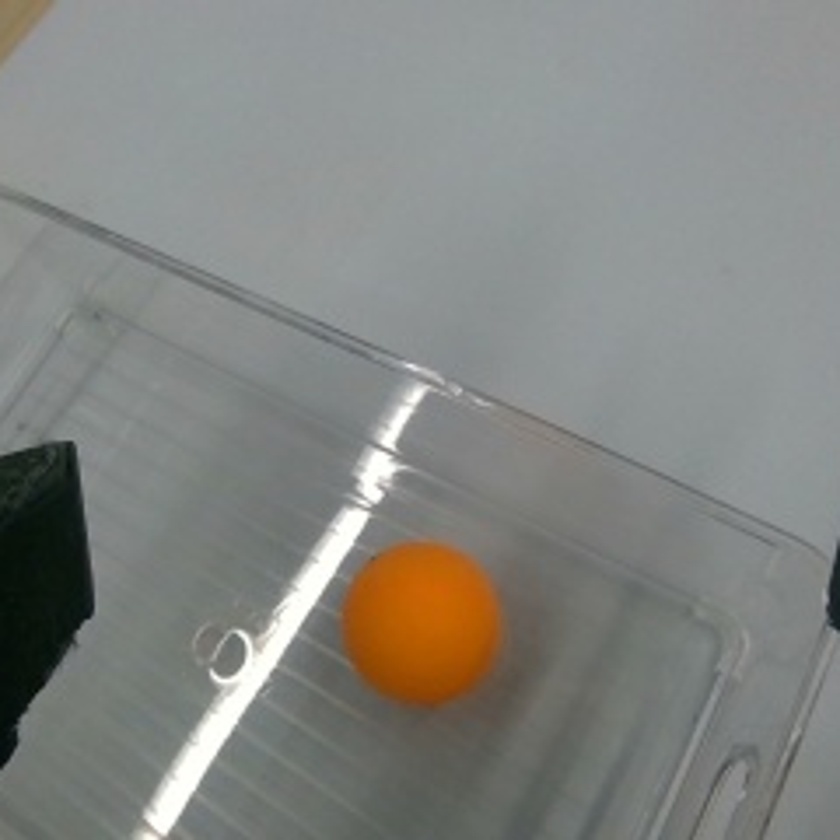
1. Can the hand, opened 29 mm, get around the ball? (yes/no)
No
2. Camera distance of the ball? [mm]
~181 mm
